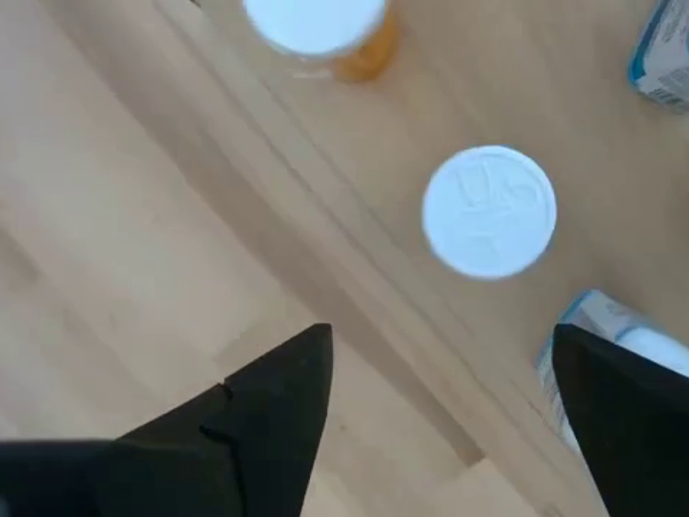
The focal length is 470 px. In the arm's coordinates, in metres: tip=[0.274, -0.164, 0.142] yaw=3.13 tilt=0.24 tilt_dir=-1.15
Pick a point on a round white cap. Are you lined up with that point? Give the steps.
Round white cap: pixel (490, 208)
Spot straight below the gripper: (450, 269)
Error right in the image ≈ 0.011 m
Error up in the image ≈ 0.030 m
Image right, in the arm's axes = (cos(yaw), sin(yaw)) = (cos(3.13), sin(3.13)) = (-1.000, 0.012)
Image up, in the arm's axes = (-sin(yaw), cos(yaw)) = (-0.012, -1.000)
Move = error right × image right + error up × image up = 0.011 × (-1.000, 0.012) + 0.030 × (-0.012, -1.000) = (-0.011, -0.030) m
New position = tip + move = (0.274, -0.164) + (-0.011, -0.030) = (0.263, -0.194) m
Length of the move = √((-0.011)² + (-0.030)²) = 0.032 m
Lined up (within 0.02 m)? 0.032 ≥ 0.02, so no
